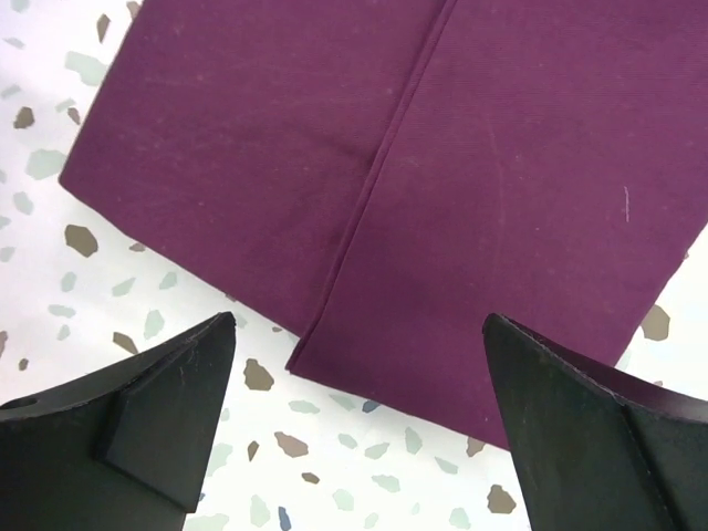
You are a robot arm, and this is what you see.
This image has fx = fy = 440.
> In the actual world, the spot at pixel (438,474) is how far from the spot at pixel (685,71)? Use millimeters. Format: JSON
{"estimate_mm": 222}
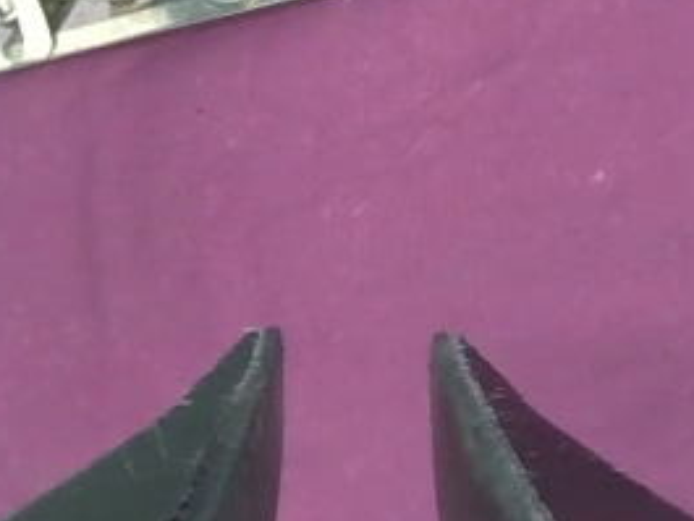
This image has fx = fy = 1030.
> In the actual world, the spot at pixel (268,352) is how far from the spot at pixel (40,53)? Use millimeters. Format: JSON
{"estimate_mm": 253}
